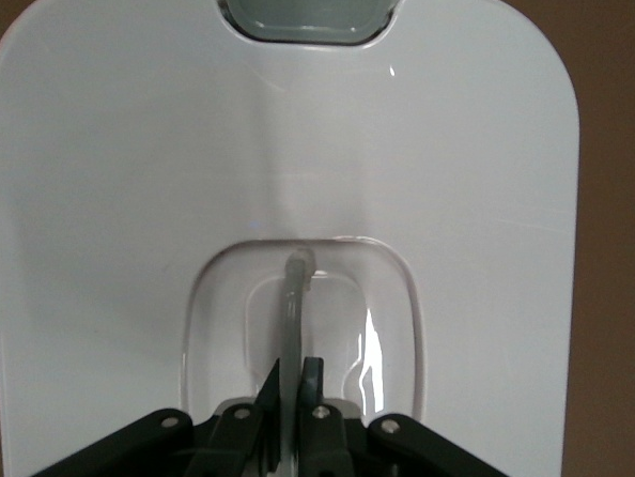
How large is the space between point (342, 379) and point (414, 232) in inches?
2.68

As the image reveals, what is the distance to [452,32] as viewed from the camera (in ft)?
0.541

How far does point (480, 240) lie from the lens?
174 mm

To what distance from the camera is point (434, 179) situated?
169 millimetres

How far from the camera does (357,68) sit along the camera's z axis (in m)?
0.163

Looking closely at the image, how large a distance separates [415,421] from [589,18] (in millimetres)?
369

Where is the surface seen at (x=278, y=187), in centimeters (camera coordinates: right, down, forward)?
(-1.5, -2.0, 16.1)

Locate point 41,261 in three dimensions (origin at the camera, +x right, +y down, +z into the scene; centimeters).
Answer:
(-10.6, 0.9, 15.9)

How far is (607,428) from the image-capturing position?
0.364 meters

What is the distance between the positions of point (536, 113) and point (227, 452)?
171 millimetres

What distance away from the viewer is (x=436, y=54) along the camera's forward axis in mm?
165

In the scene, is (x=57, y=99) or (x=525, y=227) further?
(x=525, y=227)

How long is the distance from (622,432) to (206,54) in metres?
0.451

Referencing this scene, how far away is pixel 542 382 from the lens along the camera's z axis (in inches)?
7.40

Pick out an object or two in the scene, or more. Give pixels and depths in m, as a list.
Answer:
- lid [137, 193]: 0.159 m

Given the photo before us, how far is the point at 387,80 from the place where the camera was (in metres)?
0.164

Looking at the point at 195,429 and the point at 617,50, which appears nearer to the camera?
the point at 195,429

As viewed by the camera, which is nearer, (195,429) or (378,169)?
(195,429)
